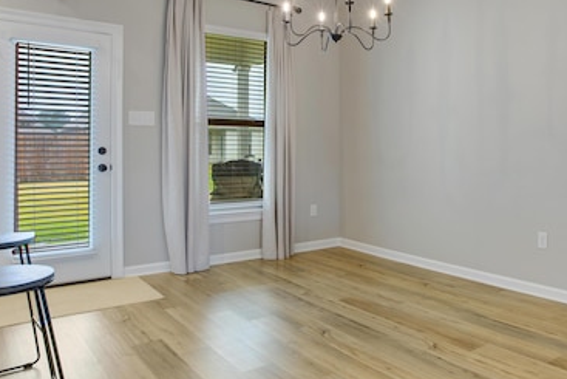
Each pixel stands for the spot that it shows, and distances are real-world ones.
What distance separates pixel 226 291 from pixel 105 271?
1.17 meters

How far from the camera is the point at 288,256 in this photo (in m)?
5.32

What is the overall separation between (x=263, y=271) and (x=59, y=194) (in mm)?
1868

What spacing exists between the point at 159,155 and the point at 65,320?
5.60 ft

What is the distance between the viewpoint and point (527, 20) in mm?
3655

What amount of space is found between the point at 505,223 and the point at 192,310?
2.58 meters

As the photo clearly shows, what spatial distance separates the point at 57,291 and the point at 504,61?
411cm

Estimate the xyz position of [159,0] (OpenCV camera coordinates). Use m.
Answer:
(-1.12, -1.76, 4.64)

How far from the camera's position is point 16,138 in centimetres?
420

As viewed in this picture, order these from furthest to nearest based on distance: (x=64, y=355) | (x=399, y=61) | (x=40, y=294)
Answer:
(x=399, y=61) → (x=64, y=355) → (x=40, y=294)

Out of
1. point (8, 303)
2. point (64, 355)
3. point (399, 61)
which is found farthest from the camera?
point (399, 61)

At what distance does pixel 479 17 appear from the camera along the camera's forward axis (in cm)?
403

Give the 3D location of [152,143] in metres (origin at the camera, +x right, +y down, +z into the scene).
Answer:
(-1.19, -0.44, 4.74)

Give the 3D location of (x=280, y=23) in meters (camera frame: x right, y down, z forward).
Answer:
(-0.02, -1.76, 5.15)

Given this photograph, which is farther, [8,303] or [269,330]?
[8,303]

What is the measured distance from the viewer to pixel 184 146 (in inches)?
187

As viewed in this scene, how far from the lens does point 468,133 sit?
13.8 ft

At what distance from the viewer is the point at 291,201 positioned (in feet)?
17.5

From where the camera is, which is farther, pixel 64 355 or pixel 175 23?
pixel 175 23

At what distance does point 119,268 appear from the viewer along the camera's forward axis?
465 cm

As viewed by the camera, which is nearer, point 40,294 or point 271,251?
point 40,294

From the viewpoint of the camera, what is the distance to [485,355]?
2742 mm

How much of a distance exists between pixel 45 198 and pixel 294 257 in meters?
2.38
